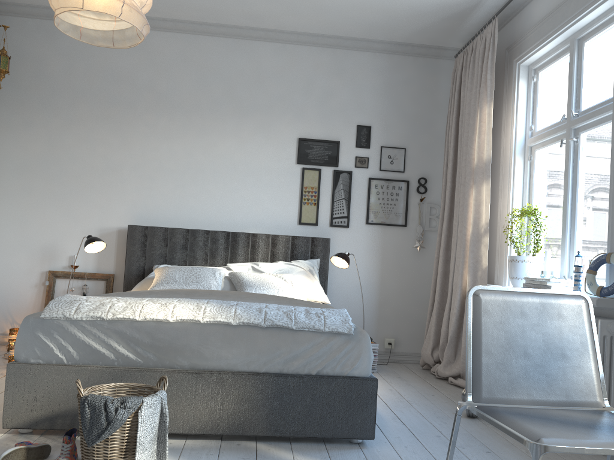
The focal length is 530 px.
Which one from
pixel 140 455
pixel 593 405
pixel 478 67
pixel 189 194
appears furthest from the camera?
pixel 189 194

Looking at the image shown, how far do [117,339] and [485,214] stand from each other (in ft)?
8.43

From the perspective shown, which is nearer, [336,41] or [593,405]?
[593,405]

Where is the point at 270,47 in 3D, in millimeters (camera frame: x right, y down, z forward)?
(-325, -1701, 4686)

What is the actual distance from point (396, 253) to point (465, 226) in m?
0.94

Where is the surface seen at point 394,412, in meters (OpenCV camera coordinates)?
(0.50, 1.00, 3.06)

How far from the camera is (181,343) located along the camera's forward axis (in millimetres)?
2355

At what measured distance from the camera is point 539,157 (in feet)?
12.2

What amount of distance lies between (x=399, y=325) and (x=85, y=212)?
2.87 meters

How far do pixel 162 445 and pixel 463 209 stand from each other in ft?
9.31

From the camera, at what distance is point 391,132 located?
4.76m

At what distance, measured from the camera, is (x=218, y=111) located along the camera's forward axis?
15.2ft

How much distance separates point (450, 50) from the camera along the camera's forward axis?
15.6 feet

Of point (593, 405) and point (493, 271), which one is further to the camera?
point (493, 271)

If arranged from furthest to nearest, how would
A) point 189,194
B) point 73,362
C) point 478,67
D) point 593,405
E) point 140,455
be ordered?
point 189,194
point 478,67
point 73,362
point 140,455
point 593,405

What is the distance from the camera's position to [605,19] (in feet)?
9.86

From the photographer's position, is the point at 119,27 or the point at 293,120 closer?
the point at 119,27

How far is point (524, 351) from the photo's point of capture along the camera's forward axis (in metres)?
1.66

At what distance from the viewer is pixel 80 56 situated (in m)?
4.53

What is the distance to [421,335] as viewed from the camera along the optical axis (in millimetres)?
4726

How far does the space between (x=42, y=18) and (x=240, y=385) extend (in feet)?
12.5

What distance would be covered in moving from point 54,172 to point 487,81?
3.52 m

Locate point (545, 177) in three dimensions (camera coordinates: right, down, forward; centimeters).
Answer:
(162, -42, 361)
